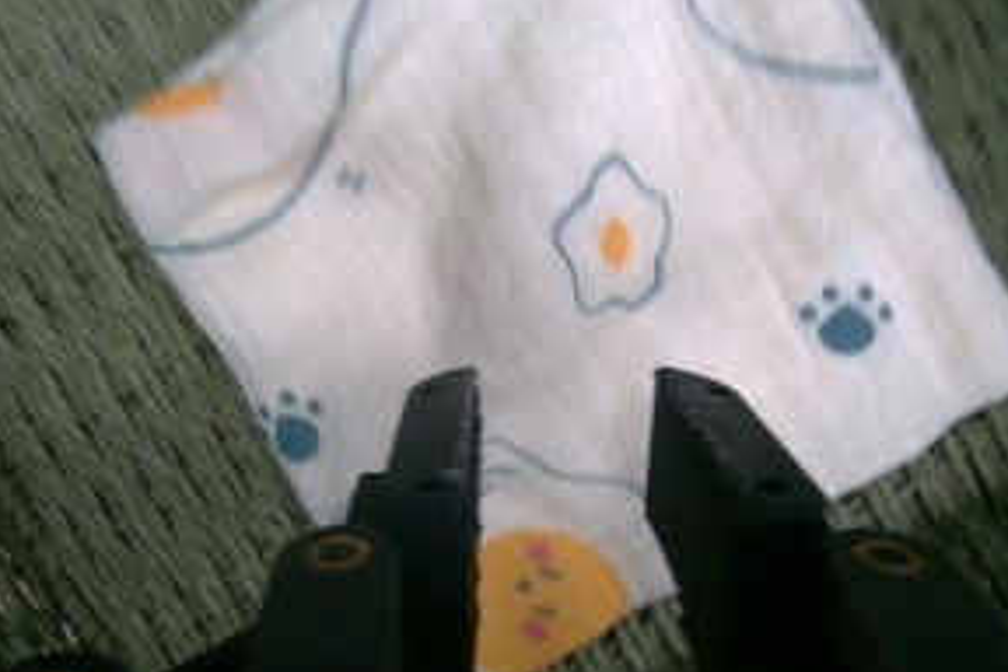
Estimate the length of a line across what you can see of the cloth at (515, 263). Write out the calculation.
Physical span ~ 16.4 cm
Endpoints: (256, 410), (886, 53)
Span in the image = sqrt((886 - 256)**2 + (410 - 53)**2) = 724 px
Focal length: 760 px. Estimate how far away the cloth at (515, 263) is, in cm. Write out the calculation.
Depth = focal length * physical span / span in the image = 760 * 16.4 / 724 = 17.2 cm
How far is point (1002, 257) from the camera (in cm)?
17.1
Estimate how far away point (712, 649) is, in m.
0.080
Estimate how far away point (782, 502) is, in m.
0.074
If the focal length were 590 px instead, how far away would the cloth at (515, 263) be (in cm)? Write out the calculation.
Depth = focal length * physical span / span in the image = 590 * 16.4 / 724 = 13.4 cm
